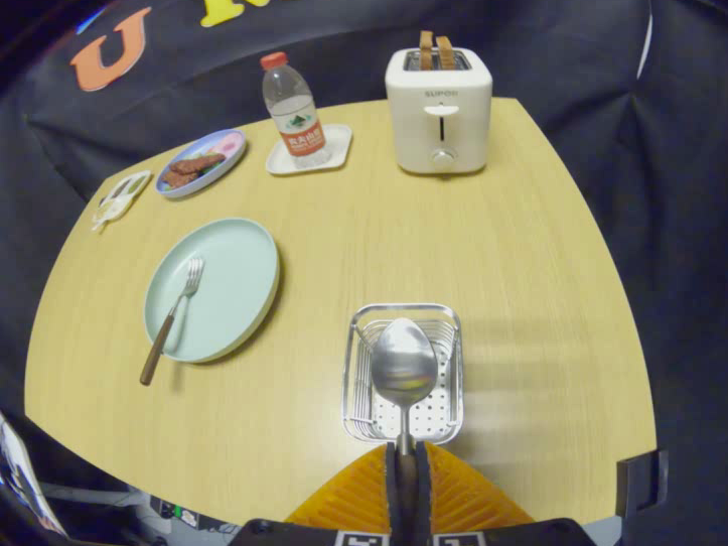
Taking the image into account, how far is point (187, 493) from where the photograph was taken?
23.9cm

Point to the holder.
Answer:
(360, 331)

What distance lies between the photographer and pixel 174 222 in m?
0.497

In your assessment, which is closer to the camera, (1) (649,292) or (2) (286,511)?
(2) (286,511)

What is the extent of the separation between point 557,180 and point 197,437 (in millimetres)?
598

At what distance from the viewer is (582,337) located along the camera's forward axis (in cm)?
25.9

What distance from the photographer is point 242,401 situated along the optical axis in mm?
295

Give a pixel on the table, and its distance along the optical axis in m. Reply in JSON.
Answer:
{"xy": [524, 279], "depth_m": 0.313}

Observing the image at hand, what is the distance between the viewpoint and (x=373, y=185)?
17.33 inches

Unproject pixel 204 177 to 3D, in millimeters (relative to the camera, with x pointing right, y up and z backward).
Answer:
(-285, 197, -500)

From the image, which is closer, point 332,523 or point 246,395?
point 332,523

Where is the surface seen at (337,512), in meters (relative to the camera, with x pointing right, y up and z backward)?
(-0.012, -0.081, -0.071)

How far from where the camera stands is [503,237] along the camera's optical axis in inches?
13.83

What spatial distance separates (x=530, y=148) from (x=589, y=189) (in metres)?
0.523

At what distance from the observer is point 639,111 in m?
0.456

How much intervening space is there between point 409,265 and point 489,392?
0.174 meters

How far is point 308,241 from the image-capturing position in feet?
1.317

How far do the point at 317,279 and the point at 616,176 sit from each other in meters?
0.827

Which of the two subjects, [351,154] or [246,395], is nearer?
[246,395]
